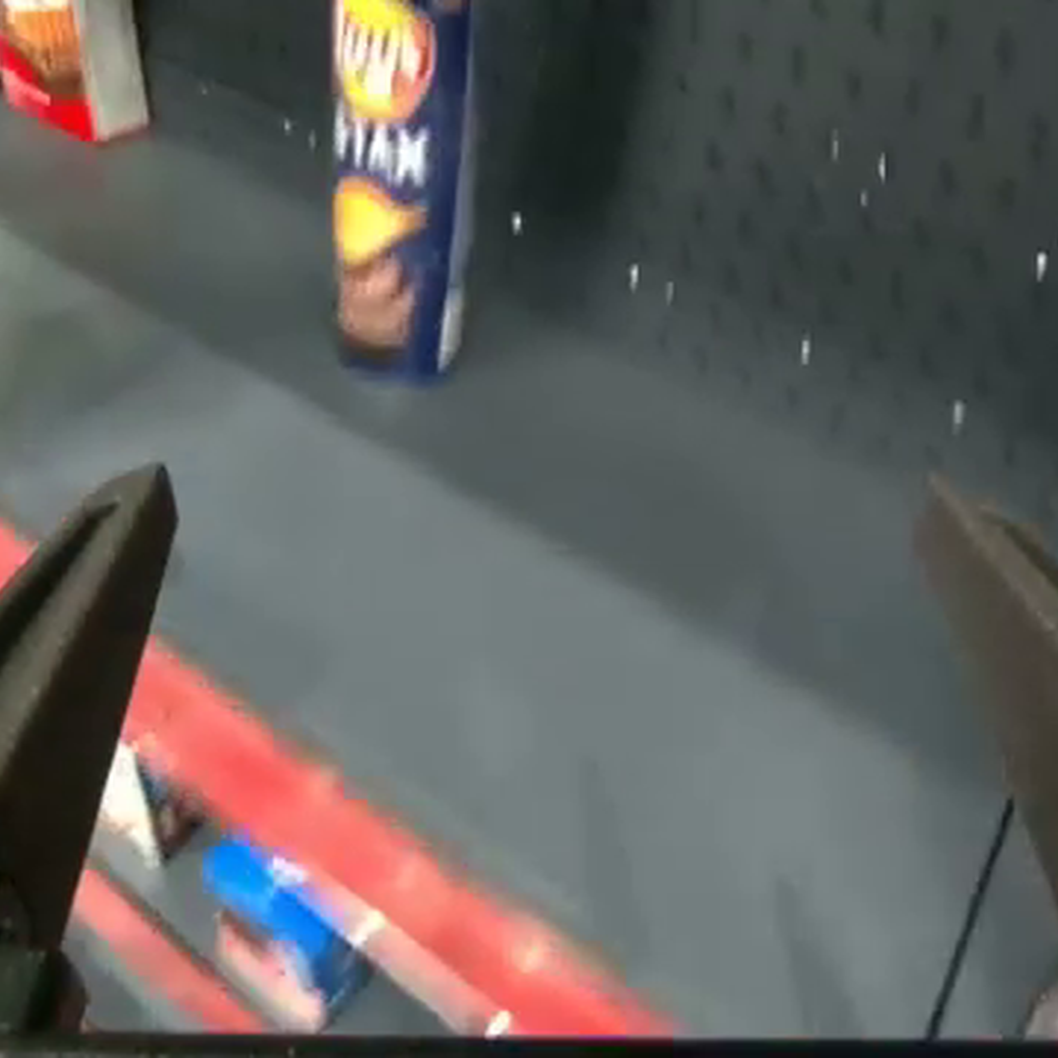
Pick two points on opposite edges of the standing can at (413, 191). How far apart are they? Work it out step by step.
Actual size: about 6.0 cm
Endpoints: (333, 190), (471, 192)
Size in the image = sqrt((471 - 333)^2 + (192 - 190)^2) = 138 px
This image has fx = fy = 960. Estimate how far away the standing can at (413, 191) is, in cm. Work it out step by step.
Distance from the camera = focal length * actual size / size in the image = 960 * 6.0 / 138 = 41.7 cm
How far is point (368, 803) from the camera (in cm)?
31.6
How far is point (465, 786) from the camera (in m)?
0.321
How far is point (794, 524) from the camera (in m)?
0.407
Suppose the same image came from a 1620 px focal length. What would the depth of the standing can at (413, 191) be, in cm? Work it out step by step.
Distance from the camera = focal length * actual size / size in the image = 1620 * 6.0 / 138 = 70.4 cm
